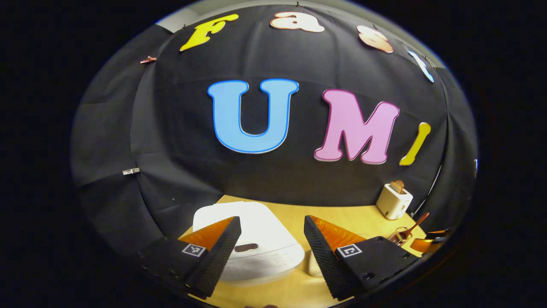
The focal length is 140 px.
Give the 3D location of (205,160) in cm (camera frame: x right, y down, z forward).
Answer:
(-31.1, 1.4, 57.6)

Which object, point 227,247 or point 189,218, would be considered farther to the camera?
point 189,218

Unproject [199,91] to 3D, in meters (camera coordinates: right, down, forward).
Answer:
(-0.297, -0.300, 0.431)

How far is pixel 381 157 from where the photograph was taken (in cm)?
47.3

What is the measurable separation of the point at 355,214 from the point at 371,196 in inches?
5.88

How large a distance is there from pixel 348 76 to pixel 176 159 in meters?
0.87

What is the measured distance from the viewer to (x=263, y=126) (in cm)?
48.0

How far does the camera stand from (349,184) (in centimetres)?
57.2

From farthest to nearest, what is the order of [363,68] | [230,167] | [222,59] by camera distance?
[230,167] → [222,59] → [363,68]

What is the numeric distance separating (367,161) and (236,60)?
2.305 ft

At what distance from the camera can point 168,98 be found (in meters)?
0.45

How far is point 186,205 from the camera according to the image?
663 mm

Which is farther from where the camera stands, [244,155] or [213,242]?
[244,155]

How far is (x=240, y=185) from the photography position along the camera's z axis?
636mm

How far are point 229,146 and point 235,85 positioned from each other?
268mm

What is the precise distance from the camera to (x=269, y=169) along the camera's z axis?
56.7cm

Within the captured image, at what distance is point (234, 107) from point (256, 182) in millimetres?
379

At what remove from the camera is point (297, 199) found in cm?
64.6

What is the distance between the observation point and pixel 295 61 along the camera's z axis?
359mm

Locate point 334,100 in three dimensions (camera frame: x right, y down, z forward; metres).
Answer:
(0.212, -0.225, 0.402)

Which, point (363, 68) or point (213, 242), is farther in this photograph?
point (363, 68)

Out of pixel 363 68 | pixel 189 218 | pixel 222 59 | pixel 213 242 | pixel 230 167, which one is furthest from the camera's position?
pixel 189 218

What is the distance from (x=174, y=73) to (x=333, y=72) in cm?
68.4
